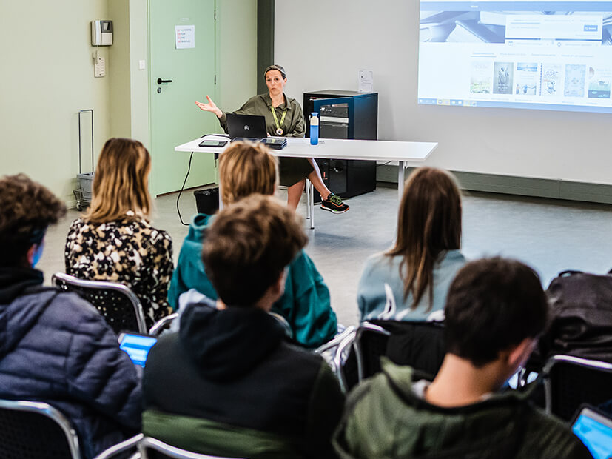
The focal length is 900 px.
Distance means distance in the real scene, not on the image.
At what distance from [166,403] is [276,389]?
9.9 inches

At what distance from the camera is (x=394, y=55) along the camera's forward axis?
875 centimetres

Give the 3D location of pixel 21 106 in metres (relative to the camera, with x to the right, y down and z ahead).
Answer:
(-2.28, -0.98, 7.21)

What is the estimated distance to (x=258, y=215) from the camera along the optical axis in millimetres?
1841

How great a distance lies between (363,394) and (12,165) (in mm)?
6280

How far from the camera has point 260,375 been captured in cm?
172

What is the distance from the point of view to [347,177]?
835 cm

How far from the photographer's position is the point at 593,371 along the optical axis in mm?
2354

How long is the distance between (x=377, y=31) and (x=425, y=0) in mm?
581

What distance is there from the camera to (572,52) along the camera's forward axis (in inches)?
308

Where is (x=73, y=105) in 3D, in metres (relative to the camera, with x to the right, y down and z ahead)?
(-1.98, -1.06, 7.68)

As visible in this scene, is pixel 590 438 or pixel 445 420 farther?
pixel 590 438

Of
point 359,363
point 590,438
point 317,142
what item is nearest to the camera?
point 590,438

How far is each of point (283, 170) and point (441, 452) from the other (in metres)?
5.67

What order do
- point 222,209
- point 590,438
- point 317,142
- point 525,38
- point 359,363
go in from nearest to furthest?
point 590,438 → point 222,209 → point 359,363 → point 317,142 → point 525,38

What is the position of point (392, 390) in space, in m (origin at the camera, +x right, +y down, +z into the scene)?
(0.14, 0.25, 1.41)

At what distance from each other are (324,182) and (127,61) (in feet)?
6.84

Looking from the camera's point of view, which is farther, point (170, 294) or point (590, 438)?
point (170, 294)

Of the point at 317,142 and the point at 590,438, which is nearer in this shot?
the point at 590,438

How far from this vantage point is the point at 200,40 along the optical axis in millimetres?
8603

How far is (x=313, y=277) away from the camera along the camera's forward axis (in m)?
2.80

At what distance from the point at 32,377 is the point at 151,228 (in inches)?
46.7

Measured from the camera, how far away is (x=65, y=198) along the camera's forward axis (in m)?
7.77
